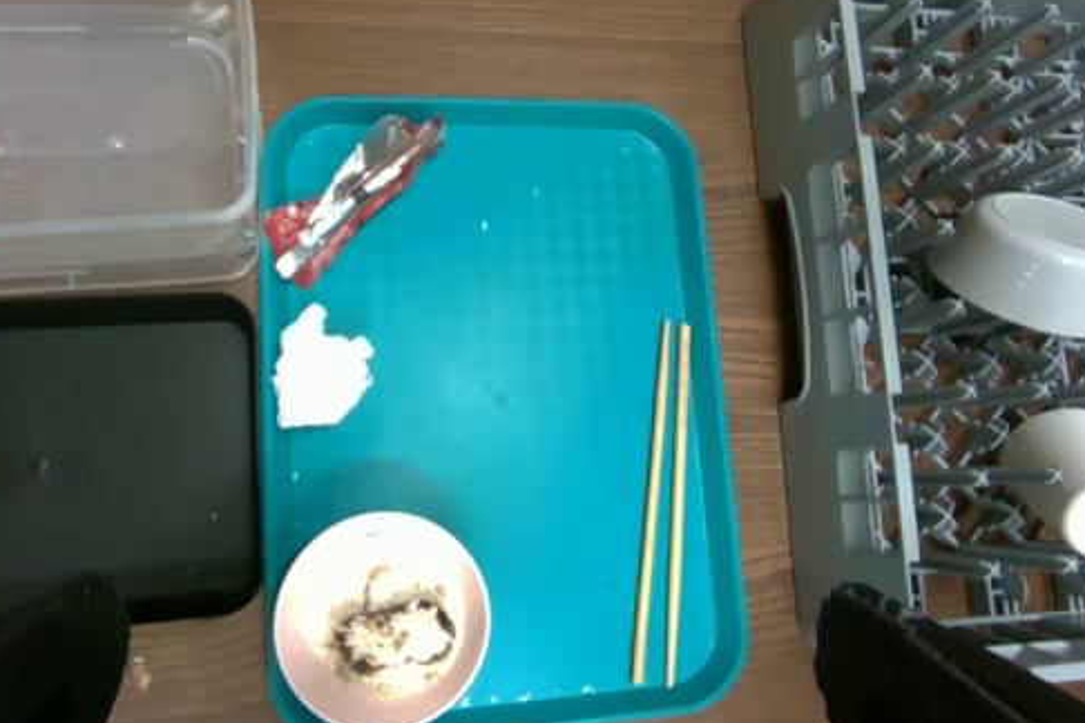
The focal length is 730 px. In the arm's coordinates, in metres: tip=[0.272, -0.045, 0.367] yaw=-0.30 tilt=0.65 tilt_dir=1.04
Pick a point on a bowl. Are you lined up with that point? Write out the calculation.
Bowl: at (376, 541)
Spot straight below the gripper: (371, 513)
Offset right in the image ~ 0.004 m
Offset up in the image ~ -0.017 m
Image right, in the arm's axes = (cos(yaw), sin(yaw)) = (cos(-0.30), sin(-0.30)) = (0.955, -0.296)
Image up, in the arm's axes = (-sin(yaw), cos(yaw)) = (0.296, 0.955)
Move = offset right * image right + offset up * image up = 0.004 * (0.955, -0.296) + (-0.017) * (0.296, 0.955) = (-0.001, -0.017) m
New position = tip + move = (0.272, -0.045) + (-0.001, -0.017) = (0.271, -0.062) m
Length of the move = sqrt((-0.001)**2 + (-0.017)**2) = 0.017 m
Lined up (within 0.02 m)? 0.017 < 0.02, so yes
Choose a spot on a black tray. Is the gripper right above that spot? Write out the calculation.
Black tray: at (10, 440)
Spot straight below the gripper: (371, 513)
Offset right in the image ~ -0.215 m
Offset up in the image ~ 0.039 m
Image right, in the arm's axes = (cos(yaw), sin(yaw)) = (cos(-0.30), sin(-0.30)) = (0.955, -0.296)
Image up, in the arm's axes = (-sin(yaw), cos(yaw)) = (0.296, 0.955)
Move = offset right * image right + offset up * image up = -0.215 * (0.955, -0.296) + 0.039 * (0.296, 0.955) = (-0.194, 0.101) m
New position = tip + move = (0.272, -0.045) + (-0.194, 0.101) = (0.078, 0.056) m
Length of the move = sqrt((-0.194)**2 + 0.101**2) = 0.219 m
Lined up (within 0.02 m)? 0.219 >= 0.02, so no
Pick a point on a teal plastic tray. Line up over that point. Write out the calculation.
Teal plastic tray: at (514, 275)
Spot straight below the gripper: (371, 513)
Offset right in the image ~ 0.093 m
Offset up in the image ~ 0.159 m
Image right, in the arm's axes = (cos(yaw), sin(yaw)) = (cos(-0.30), sin(-0.30)) = (0.955, -0.296)
Image up, in the arm's axes = (-sin(yaw), cos(yaw)) = (0.296, 0.955)
Move = offset right * image right + offset up * image up = 0.093 * (0.955, -0.296) + 0.159 * (0.296, 0.955) = (0.136, 0.124) m
New position = tip + move = (0.272, -0.045) + (0.136, 0.124) = (0.408, 0.079) m
Length of the move = sqrt(0.136**2 + 0.124**2) = 0.184 m
Lined up before the move (within 0.02 m)? 0.184 >= 0.02, so no
